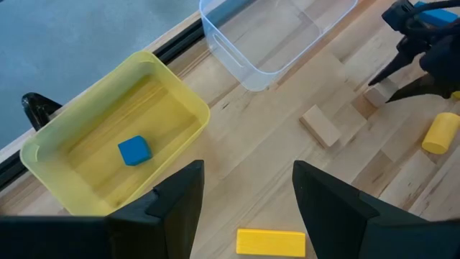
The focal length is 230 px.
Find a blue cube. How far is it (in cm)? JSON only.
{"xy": [134, 150], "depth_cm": 29.3}
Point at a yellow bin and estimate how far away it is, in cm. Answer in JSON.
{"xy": [115, 155], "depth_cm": 31.7}
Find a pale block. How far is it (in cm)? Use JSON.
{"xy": [379, 93], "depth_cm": 36.3}
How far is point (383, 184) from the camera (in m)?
0.349
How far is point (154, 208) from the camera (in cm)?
6.2
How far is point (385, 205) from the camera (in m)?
0.067
